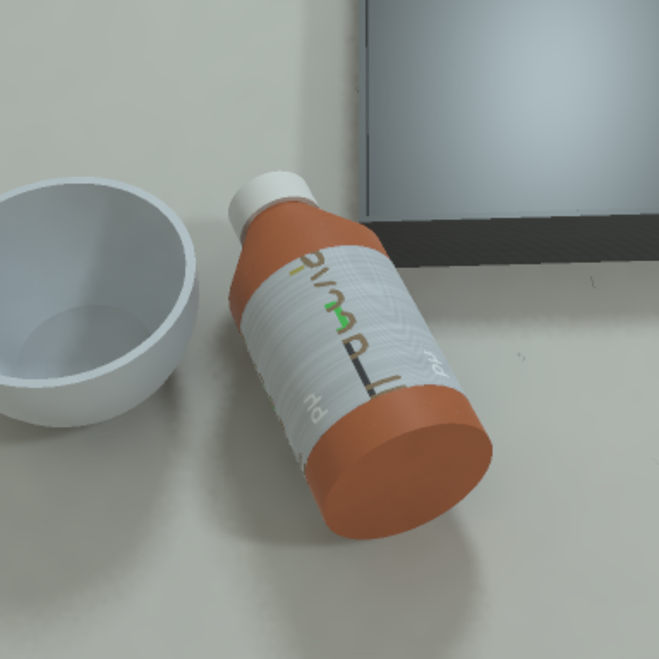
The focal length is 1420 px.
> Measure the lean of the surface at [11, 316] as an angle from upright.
around 38°
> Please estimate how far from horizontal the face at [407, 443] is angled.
around 90°
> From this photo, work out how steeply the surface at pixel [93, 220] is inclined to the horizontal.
around 78°
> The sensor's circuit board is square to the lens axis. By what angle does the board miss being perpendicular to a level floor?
around 52°
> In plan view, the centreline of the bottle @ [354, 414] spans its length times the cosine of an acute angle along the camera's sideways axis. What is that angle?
around 69°
